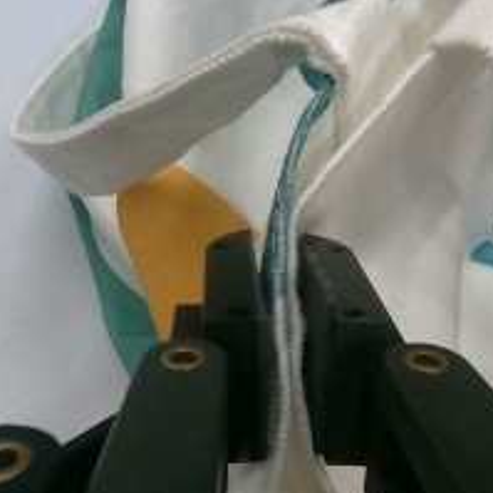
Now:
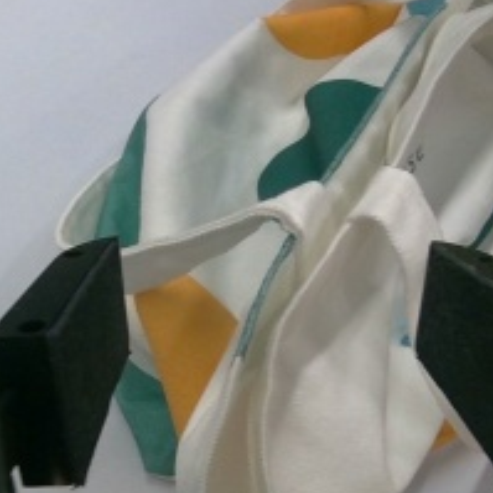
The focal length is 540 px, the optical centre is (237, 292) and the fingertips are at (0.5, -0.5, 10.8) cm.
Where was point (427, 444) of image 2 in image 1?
out of view
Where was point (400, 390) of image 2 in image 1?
[474, 313]
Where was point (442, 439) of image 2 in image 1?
out of view
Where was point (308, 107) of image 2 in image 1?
out of view
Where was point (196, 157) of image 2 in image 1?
[202, 1]
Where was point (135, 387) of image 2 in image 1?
[130, 318]
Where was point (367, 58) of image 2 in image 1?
out of view
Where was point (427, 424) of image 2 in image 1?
out of view
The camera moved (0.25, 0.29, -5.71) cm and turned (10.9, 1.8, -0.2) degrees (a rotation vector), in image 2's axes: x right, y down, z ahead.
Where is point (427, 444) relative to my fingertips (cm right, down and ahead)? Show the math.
Same point in image 1: out of view, so can't triangulate
Estimated depth ≈ 20.7 cm
Right of the camera = (x - centre x) · depth / focal length = (427 - 237) · 20.7 / 540 = 7.3 cm
Down from the camera = (y - centre y) · depth / focal length = (444 - 292) · 20.7 / 540 = 5.8 cm
From the fingertips = (right, down, depth) - fingertips = (7.3, 5.8, 20.7) - (0.5, -0.5, 10.8) = (6.8, 6.3, 9.9) cm
Would the fingertips close on that exact spot? no
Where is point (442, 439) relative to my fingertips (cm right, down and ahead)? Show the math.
Same point in image 1: out of view, so can't triangulate
Estimated depth ≈ 24.2 cm
Right of the camera = (x - centre x) · depth / focal length = (442 - 237) · 24.2 / 540 = 9.2 cm
Down from the camera = (y - centre y) · depth / focal length = (439 - 292) · 24.2 / 540 = 6.6 cm
From the fingertips = (right, down, depth) - fingertips = (9.2, 6.6, 24.2) - (0.5, -0.5, 10.8) = (8.7, 7.1, 13.4) cm
Would the fingertips close on that exact spot? no
